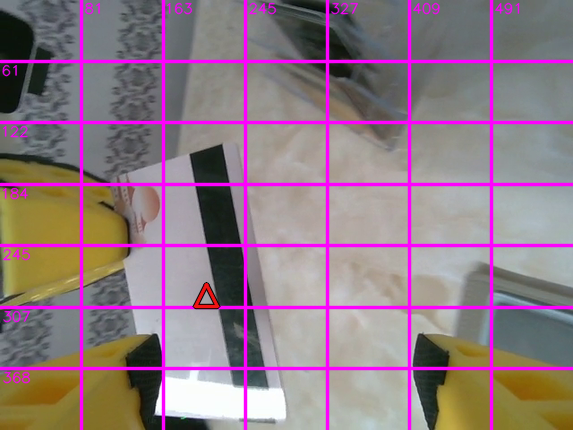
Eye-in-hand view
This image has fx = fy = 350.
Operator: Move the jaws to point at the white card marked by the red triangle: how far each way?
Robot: 0.025 m to the left, then 0.004 m up
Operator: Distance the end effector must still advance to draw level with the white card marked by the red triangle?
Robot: 0.019 m
